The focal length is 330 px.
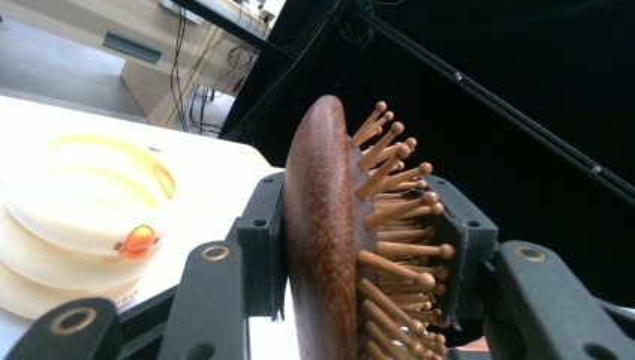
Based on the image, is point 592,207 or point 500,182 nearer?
point 592,207

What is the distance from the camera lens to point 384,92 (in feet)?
4.529

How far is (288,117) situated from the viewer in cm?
157.3

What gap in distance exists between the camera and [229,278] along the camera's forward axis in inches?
2.58

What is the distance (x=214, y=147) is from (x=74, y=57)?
1686mm

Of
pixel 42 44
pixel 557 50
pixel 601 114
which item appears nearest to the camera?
pixel 601 114

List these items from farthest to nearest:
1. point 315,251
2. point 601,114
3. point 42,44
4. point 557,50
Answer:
point 42,44
point 557,50
point 601,114
point 315,251

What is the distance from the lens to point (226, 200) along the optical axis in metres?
0.437

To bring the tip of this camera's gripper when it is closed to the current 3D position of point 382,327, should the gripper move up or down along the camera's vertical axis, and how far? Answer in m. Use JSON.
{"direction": "down", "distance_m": 0.030}

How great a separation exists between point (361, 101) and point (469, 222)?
1.425 meters

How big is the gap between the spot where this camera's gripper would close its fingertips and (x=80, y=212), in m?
0.148

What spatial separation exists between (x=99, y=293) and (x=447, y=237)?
219 millimetres

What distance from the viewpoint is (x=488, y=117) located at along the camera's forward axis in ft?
3.618

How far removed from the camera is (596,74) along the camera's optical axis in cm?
94.1

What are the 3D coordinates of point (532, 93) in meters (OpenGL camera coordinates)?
(0.690, 0.274, -1.029)

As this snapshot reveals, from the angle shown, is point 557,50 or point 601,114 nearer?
point 601,114

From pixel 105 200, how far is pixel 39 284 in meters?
0.060

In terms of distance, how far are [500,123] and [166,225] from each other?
45.22 inches

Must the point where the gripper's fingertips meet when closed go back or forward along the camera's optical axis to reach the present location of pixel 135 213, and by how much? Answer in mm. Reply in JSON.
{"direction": "forward", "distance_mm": 75}

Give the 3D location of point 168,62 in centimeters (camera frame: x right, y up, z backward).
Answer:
(-65.6, 51.8, -142.5)

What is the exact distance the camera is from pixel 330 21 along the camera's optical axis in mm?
1351

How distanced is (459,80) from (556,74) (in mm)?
279

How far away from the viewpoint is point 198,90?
5.833 feet

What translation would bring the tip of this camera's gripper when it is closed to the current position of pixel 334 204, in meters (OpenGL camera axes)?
(-0.007, 0.001, 0.038)

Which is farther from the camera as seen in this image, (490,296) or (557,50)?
(557,50)

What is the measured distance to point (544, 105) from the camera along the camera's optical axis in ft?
3.300

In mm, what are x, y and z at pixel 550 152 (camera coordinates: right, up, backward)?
(721, 84, -993)
